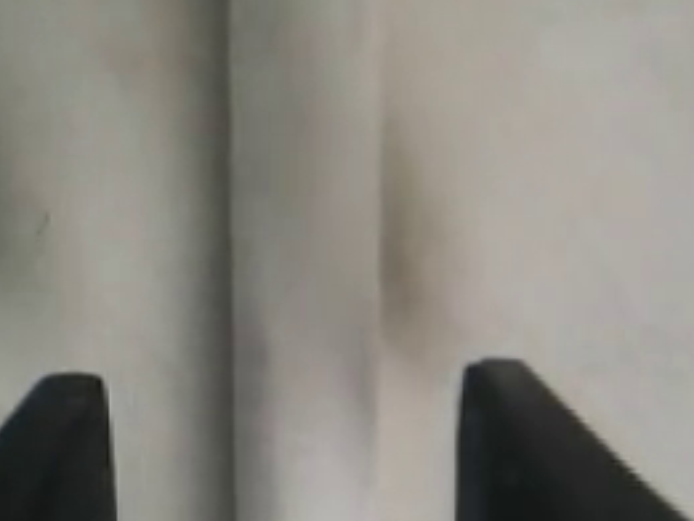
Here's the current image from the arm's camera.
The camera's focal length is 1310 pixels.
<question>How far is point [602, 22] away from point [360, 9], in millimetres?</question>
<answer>Roughly 24 mm</answer>
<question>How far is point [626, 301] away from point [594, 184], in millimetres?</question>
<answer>Roughly 13 mm</answer>
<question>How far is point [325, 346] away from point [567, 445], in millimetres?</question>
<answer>Roughly 39 mm</answer>
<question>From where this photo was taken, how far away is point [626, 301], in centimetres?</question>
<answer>Roughly 14 cm</answer>
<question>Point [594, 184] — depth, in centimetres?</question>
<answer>Roughly 13 cm</answer>
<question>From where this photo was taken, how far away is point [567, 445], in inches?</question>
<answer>Roughly 4 in</answer>
